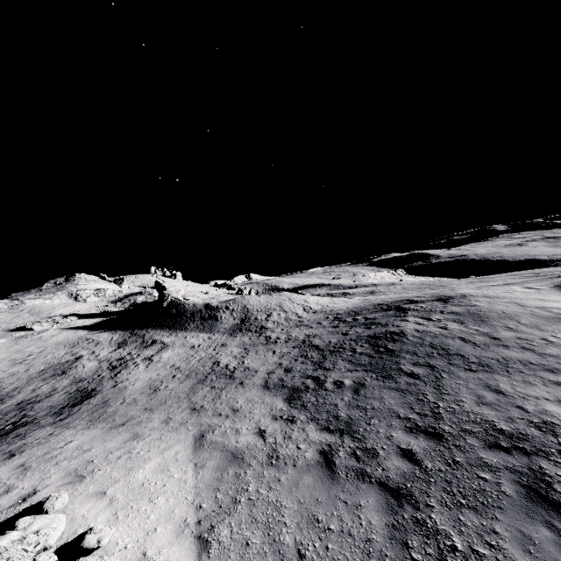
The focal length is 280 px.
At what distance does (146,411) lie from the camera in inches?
461

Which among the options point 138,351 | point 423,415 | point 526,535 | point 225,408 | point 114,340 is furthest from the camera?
point 114,340

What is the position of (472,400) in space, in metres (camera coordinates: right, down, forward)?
(5.69, 3.56, 8.34)

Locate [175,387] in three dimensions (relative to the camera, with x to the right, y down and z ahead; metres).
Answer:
(-5.32, 5.46, 14.26)

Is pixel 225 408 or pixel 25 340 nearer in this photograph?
pixel 225 408

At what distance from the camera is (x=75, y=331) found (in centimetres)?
3194

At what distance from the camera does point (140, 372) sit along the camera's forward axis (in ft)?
59.5

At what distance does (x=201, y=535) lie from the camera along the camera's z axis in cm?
559

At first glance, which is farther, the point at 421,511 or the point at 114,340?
the point at 114,340

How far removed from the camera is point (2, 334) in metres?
30.4

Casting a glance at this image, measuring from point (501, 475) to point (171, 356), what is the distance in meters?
20.0

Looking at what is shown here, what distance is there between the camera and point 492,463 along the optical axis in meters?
6.02

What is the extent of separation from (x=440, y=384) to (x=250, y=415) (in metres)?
6.58

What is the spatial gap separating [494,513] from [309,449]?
3.94 meters

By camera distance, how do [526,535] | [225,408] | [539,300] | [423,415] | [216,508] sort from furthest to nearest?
[539,300]
[225,408]
[423,415]
[216,508]
[526,535]

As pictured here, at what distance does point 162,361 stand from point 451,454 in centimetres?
1843

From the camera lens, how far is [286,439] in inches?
318

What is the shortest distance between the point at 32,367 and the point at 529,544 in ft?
98.0

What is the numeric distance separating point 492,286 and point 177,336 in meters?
38.2

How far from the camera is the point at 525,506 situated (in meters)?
5.02

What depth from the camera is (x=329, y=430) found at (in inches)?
324

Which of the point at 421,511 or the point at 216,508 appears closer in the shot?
the point at 421,511

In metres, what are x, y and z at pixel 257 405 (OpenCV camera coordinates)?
(-0.87, 4.68, 10.52)
